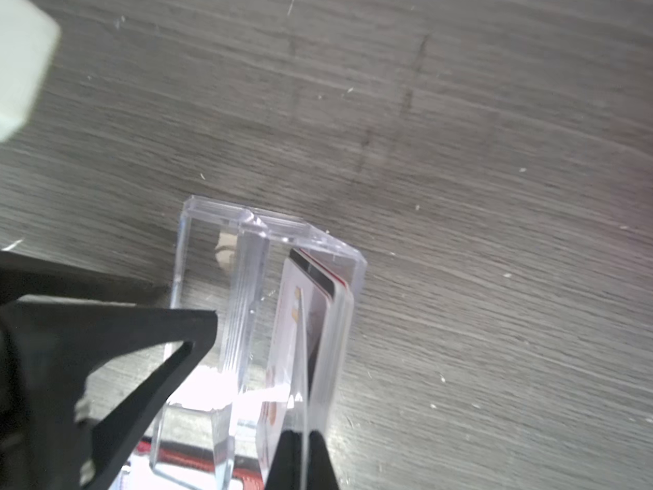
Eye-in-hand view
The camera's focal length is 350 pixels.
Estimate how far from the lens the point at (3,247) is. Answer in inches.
Looks like 6.8in.
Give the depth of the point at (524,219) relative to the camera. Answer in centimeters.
About 16.9cm from the camera.
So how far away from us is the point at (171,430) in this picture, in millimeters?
About 182mm.
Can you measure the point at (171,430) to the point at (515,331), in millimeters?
Best guess: 184mm.
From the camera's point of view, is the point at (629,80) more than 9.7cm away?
yep
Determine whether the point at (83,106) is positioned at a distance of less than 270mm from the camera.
yep
